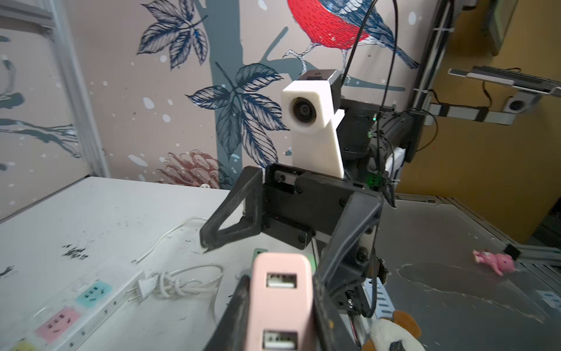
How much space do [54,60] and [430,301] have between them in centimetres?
106.1

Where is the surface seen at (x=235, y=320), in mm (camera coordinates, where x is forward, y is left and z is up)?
(67, 15, -47)

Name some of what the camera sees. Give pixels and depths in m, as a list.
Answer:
- pink plug (280,297): 0.076 m

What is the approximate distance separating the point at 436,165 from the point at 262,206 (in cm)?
73.4

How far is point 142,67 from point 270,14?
38.1 cm

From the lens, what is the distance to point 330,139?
0.525 ft

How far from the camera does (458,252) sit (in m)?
0.49

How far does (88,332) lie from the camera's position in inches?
10.80

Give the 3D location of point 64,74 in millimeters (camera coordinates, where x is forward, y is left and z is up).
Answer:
(562, 614, 257)

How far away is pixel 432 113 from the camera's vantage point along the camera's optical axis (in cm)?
58.6

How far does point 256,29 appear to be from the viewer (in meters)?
0.50

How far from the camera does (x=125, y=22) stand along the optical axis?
20.17 inches

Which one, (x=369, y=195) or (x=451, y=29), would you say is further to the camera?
(x=451, y=29)

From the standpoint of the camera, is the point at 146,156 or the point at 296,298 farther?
the point at 146,156

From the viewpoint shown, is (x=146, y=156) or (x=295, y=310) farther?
(x=146, y=156)

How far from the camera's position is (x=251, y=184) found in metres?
0.18

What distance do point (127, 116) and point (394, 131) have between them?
74.1 centimetres

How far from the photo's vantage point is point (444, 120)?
613mm
